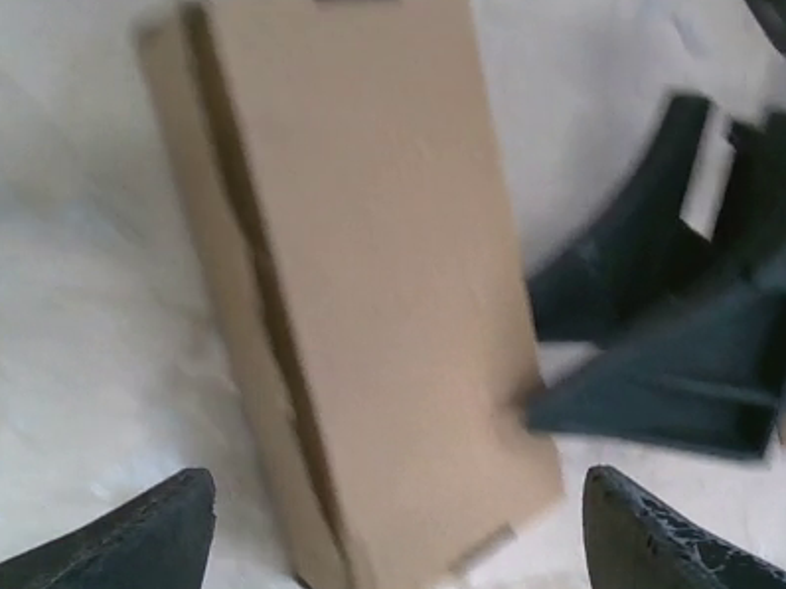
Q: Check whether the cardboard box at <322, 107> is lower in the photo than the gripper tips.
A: no
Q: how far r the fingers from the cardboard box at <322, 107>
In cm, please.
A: 11.0
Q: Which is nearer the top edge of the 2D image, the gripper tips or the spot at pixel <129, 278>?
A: the spot at pixel <129, 278>
